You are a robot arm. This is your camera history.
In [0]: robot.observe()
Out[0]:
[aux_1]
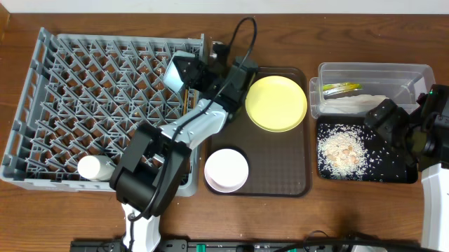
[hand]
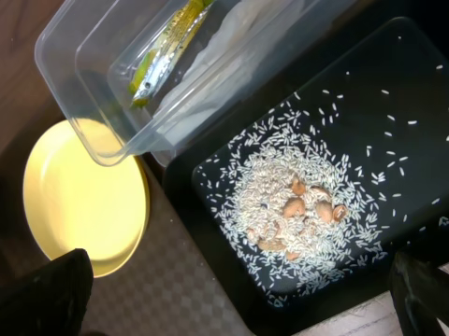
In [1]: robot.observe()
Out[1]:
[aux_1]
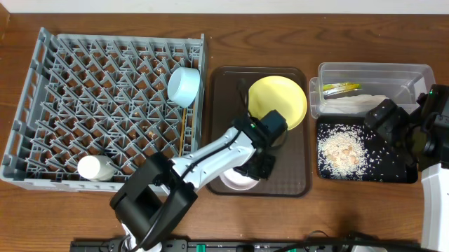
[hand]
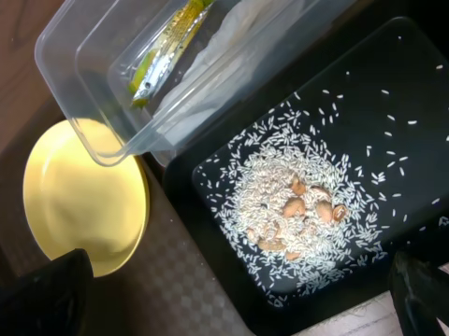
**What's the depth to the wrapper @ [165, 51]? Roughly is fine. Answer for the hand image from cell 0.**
0.29 metres from the camera.

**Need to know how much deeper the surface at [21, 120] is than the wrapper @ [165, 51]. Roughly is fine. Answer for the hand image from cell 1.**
It's 0.13 metres deeper.

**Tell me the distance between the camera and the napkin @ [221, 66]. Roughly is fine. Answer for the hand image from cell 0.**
I'd estimate 0.22 metres.

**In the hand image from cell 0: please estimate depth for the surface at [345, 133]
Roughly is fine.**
The camera is 0.26 metres from the surface at [345, 133].

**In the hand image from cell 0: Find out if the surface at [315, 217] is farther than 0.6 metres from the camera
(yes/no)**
no

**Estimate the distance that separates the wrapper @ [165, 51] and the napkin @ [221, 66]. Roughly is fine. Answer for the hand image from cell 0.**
Just about 0.09 metres.

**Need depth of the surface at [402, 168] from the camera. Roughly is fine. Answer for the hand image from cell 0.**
Its depth is about 0.25 metres.

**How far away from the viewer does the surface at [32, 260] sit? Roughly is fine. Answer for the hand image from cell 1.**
Approximately 0.42 metres.

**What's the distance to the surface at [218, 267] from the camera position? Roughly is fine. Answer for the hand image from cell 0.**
Roughly 0.30 metres from the viewpoint.

